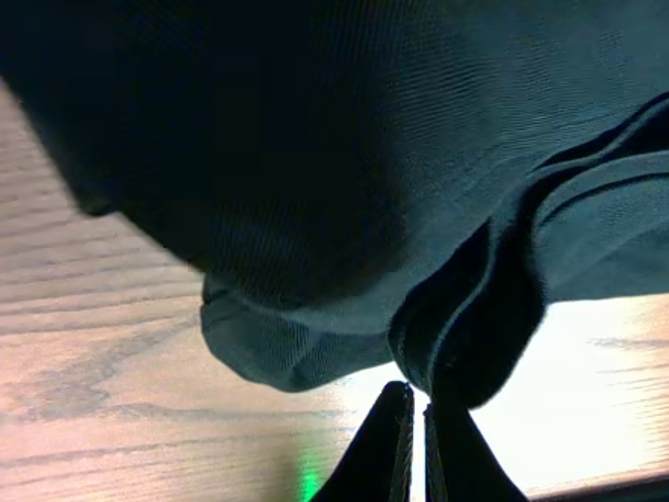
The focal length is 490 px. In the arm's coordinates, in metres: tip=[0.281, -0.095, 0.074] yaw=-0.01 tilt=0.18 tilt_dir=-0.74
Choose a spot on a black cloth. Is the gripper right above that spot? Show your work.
Black cloth: at (433, 144)
Where the gripper would land: (380, 236)
Gap right in the picture ~ 0.017 m
Gap up in the picture ~ 0.023 m
Picture right, in the arm's axes = (cos(yaw), sin(yaw)) = (cos(-0.01), sin(-0.01)) = (1.000, -0.010)
Picture up, in the arm's axes = (-sin(yaw), cos(yaw)) = (0.010, 1.000)
Move = gap right * picture right + gap up * picture up = 0.017 * (1.000, -0.010) + 0.023 * (0.010, 1.000) = (0.017, 0.023) m
New position = tip + move = (0.281, -0.095) + (0.017, 0.023) = (0.298, -0.072) m
Distance to move = sqrt(0.017**2 + 0.023**2) = 0.029 m
Lined up (within 0.02 m)? 0.029 >= 0.02, so no
